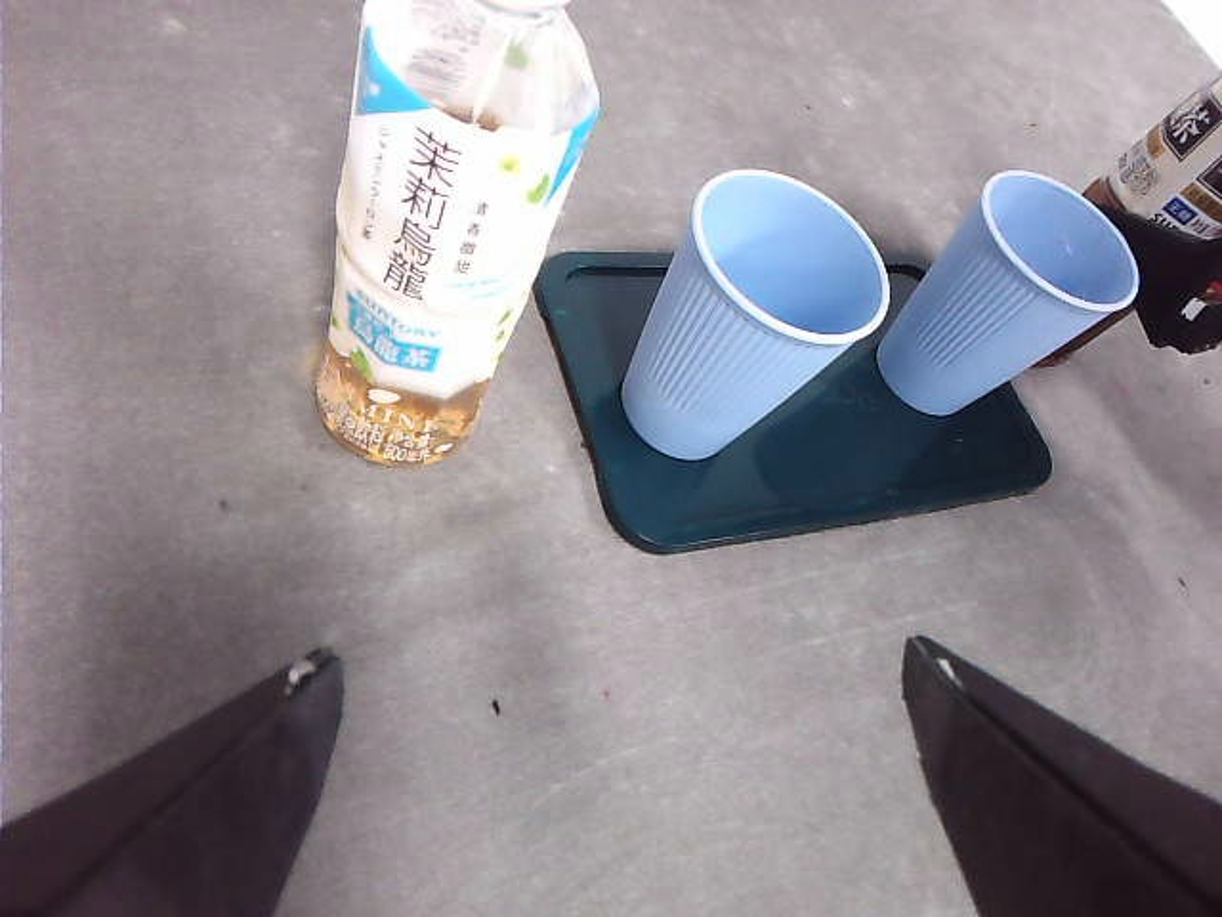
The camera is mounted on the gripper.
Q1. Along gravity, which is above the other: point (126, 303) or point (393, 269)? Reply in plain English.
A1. Point (393, 269) is higher.

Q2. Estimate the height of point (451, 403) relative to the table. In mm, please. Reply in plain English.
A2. Its height is 48 millimeters.

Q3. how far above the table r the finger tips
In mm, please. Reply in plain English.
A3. I'd estimate 199 millimeters.

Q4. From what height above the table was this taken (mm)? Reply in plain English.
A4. It's 312 millimeters up.

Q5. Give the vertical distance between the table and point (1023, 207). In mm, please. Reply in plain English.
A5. It's 95 millimeters up.

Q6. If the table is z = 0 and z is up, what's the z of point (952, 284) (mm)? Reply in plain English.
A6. Its height is 75 millimeters.

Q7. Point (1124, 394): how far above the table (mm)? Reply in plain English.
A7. Its height is 0 millimeters.

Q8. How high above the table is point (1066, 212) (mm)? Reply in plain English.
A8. Its height is 102 millimeters.

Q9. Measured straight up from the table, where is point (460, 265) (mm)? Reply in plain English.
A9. It's 123 millimeters up.

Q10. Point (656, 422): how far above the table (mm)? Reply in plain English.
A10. It's 21 millimeters up.

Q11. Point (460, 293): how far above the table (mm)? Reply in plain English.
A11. It's 111 millimeters up.

